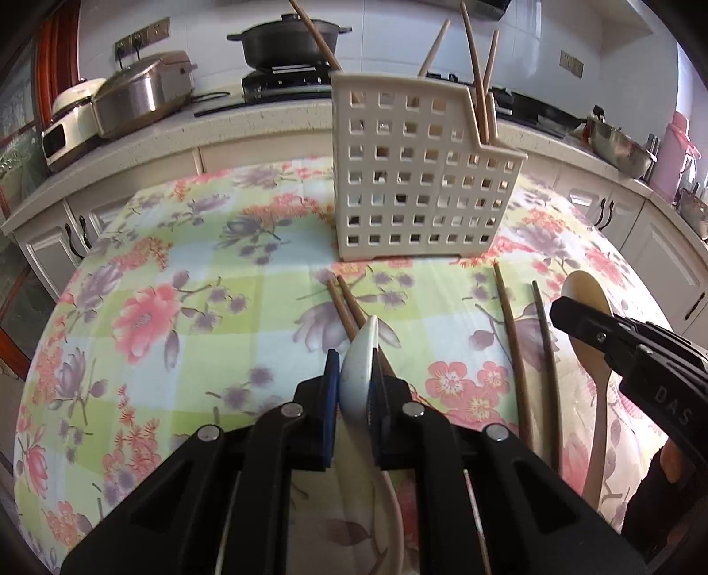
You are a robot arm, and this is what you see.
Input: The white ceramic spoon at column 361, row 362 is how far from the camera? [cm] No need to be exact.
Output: Close to 11 cm.
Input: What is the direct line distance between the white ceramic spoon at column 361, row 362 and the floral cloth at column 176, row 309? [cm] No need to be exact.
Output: It's about 17 cm.
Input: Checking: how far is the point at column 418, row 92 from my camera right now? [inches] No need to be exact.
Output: 5 in, roughly.
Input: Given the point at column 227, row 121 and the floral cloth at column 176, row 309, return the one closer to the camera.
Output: The floral cloth at column 176, row 309 is closer to the camera.
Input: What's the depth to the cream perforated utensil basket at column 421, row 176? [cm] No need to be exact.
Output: 17 cm or so.
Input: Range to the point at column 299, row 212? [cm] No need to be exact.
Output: 29 cm.
